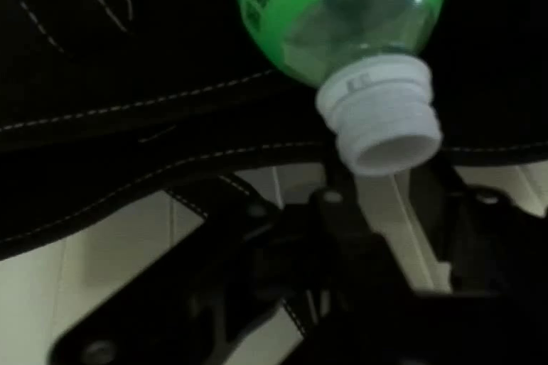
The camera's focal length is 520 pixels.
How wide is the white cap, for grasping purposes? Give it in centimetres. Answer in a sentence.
The span of the white cap from edge to edge is 2.7 cm.
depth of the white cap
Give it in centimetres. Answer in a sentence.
From the lens, the white cap is about 12.9 cm away.
